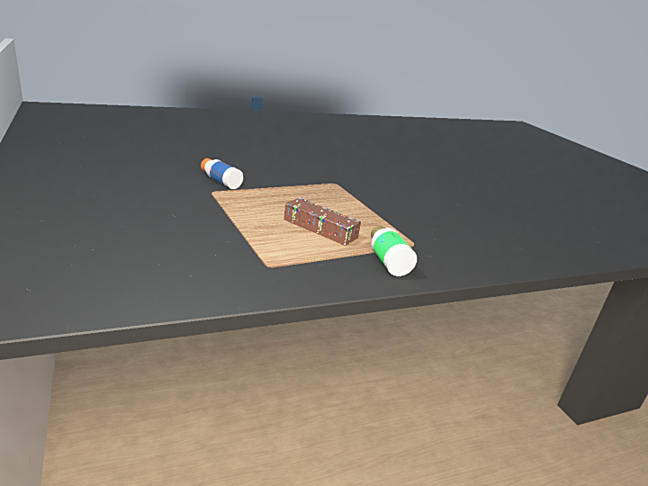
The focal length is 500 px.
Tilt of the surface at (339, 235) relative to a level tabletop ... 90°
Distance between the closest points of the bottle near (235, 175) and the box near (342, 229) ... 17.0 cm
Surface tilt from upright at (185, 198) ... 90°
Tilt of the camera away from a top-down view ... 63°
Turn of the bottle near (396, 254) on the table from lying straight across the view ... 74°
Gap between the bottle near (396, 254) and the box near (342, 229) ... 2.8 cm
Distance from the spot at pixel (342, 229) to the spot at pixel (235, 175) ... 30.5 cm
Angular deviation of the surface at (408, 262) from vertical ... 0°
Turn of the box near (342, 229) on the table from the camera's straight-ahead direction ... 59°
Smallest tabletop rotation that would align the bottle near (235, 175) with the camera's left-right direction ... 42°
